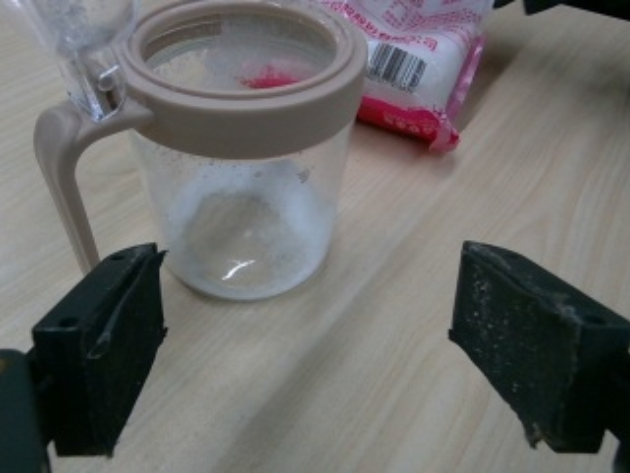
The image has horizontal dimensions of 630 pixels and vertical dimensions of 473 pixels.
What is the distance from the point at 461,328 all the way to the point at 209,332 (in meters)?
0.101

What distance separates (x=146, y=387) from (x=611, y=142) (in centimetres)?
29.7

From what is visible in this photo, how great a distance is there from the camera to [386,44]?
23.0 cm

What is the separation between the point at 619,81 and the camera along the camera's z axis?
0.333 m

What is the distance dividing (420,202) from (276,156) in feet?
0.413

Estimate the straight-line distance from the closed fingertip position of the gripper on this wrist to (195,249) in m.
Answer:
0.059

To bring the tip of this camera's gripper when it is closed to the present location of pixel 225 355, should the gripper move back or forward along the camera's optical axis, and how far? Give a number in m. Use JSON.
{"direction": "forward", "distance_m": 0.046}

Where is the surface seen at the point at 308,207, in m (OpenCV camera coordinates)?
(-0.003, -0.010, 0.146)

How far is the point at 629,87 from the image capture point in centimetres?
32.8

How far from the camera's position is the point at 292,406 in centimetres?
15.0

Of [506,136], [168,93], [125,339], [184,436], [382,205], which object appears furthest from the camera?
[506,136]

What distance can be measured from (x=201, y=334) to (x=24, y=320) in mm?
71

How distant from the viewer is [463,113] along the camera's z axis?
28.6 centimetres

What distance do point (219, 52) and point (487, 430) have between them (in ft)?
0.548

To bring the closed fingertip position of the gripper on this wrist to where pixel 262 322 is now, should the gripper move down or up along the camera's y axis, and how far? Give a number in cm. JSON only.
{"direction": "down", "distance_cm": 2.7}

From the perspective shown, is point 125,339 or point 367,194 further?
point 367,194

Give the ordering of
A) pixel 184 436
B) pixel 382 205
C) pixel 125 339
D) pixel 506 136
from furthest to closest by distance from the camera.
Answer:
1. pixel 506 136
2. pixel 382 205
3. pixel 184 436
4. pixel 125 339

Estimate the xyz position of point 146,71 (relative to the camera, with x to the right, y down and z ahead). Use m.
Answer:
(-0.045, -0.044, 0.111)

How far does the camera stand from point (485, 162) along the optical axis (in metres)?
0.254

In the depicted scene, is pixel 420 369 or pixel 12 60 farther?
pixel 12 60

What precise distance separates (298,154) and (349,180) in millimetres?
112

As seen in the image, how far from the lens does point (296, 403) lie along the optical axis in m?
0.151

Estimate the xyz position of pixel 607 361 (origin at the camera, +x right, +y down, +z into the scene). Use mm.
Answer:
(44, 19, 69)

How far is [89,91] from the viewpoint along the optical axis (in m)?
0.098

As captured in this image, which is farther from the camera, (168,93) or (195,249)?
(195,249)

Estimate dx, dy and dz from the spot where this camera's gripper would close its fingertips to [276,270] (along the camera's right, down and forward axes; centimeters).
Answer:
(-1.4, 0.6, 5.2)

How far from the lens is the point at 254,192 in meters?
0.131
